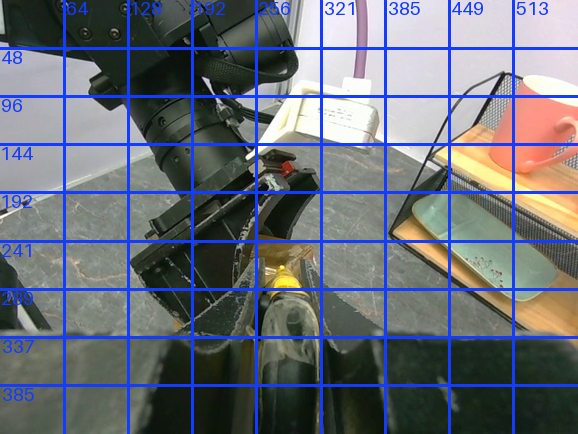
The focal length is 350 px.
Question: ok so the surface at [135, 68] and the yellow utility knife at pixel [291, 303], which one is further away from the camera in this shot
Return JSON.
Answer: {"result": "surface at [135, 68]"}

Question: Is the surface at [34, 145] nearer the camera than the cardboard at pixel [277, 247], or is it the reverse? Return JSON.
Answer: {"result": "cardboard at pixel [277, 247]"}

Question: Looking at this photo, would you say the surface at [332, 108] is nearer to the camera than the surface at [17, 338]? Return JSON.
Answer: {"result": false}

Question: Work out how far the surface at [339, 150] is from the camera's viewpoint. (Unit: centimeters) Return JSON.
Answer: {"result_cm": 75.9}

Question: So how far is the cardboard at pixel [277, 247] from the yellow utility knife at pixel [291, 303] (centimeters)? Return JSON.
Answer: {"result_cm": 14.7}

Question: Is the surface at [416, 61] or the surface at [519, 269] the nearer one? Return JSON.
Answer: {"result": "surface at [519, 269]"}

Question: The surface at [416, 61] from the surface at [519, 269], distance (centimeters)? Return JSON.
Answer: {"result_cm": 43.7}

